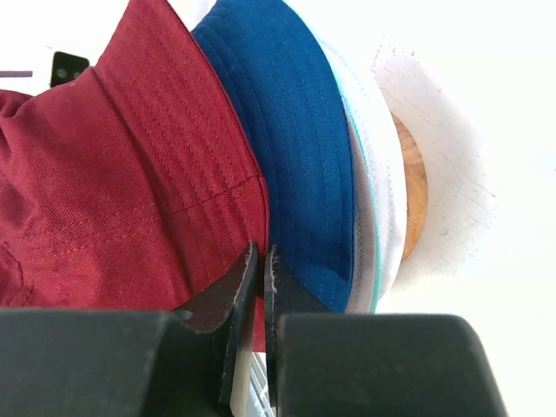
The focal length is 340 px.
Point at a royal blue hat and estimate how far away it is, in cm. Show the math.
Location: (271, 65)
Endpoints: (259, 163), (347, 130)
Size in the image = √((347 - 259)² + (163 - 130)²) = 94 px
Real size ≈ 4.0 cm
Depth = focal length × real size / size in the image = 340 × 4.0 / 94 = 14.5 cm
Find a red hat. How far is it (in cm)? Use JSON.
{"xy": [134, 199], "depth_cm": 14.8}
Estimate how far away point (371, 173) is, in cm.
12.8
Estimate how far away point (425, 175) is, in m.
0.23
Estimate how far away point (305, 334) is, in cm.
3.2
